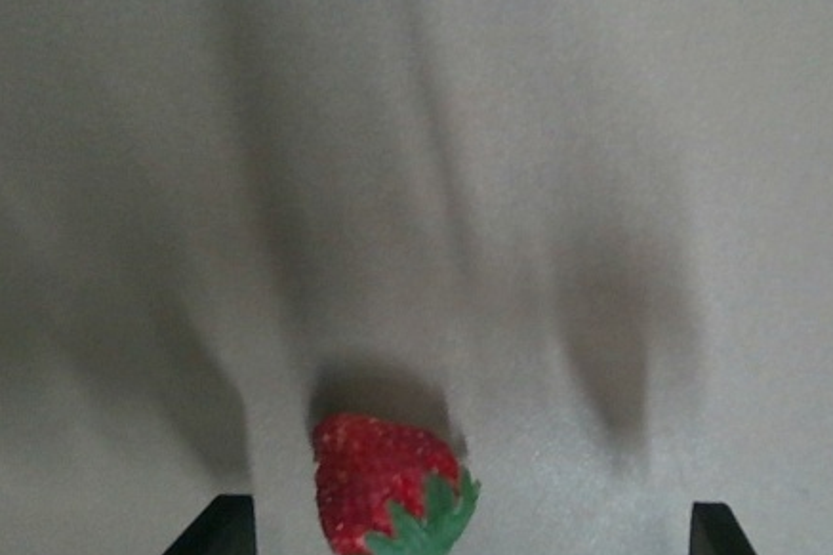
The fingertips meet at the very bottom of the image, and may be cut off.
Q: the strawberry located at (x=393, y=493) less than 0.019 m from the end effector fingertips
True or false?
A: False
